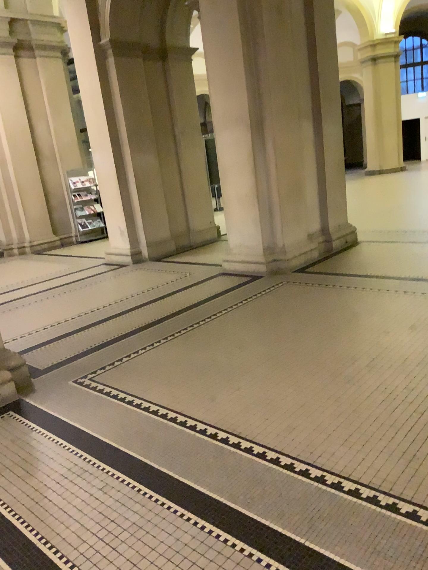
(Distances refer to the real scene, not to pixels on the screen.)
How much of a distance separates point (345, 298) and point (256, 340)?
45.8 inches

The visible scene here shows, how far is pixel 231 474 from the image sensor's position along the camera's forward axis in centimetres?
217

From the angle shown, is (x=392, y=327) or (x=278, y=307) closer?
(x=392, y=327)

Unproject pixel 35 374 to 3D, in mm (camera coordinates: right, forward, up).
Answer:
(-1346, 3592, -724)

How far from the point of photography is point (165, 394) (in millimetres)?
3023

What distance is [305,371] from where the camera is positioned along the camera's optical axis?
10.0 feet

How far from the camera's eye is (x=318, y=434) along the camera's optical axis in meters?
2.36

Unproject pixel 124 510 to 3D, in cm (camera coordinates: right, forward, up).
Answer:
(-38, 203, -99)

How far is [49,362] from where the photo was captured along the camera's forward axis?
12.4 ft

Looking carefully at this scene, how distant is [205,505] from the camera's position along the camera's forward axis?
199 cm

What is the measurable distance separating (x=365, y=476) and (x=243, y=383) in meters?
1.11

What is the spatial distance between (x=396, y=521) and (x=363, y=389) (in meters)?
1.01

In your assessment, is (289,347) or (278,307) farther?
(278,307)

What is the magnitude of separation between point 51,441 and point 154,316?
2031 millimetres

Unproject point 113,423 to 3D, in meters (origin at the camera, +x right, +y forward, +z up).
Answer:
(-0.57, 2.73, -0.83)

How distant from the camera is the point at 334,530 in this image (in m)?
1.77

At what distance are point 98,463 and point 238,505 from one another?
0.80 m

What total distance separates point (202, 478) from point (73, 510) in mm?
580

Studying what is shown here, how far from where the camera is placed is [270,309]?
433cm

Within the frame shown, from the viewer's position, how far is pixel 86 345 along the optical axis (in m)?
4.05
